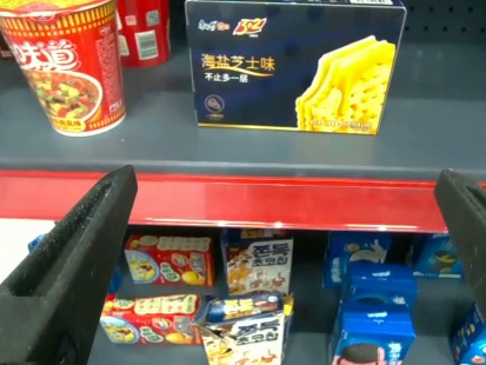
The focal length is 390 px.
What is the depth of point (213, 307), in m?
0.501
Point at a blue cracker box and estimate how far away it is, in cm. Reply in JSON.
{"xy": [293, 51], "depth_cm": 29.6}
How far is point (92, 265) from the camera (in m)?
0.092
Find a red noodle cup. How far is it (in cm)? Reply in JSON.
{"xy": [55, 21], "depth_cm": 26.6}
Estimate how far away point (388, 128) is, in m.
0.352
